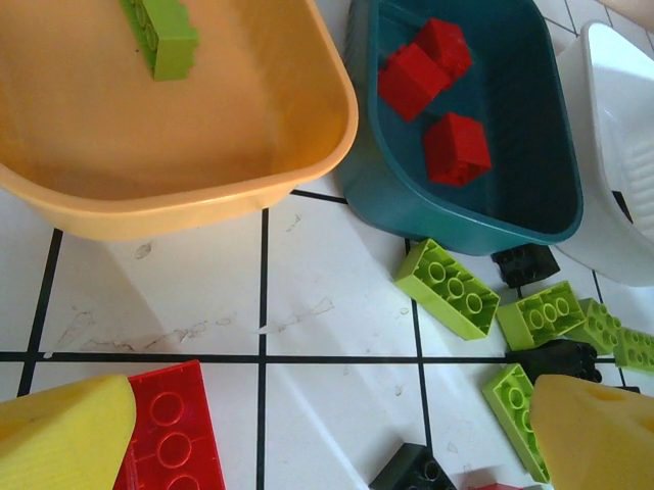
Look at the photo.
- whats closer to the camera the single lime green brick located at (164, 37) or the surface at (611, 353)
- Closer: the single lime green brick located at (164, 37)
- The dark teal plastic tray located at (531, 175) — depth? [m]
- That's 0.297 m.
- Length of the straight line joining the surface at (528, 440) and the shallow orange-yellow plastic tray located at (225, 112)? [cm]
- Around 27.2 cm, point to point.
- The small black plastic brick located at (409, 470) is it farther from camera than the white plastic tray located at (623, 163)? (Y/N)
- N
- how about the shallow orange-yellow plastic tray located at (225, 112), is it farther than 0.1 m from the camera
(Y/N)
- Y
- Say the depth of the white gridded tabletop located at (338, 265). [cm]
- Maybe 24.5 cm.
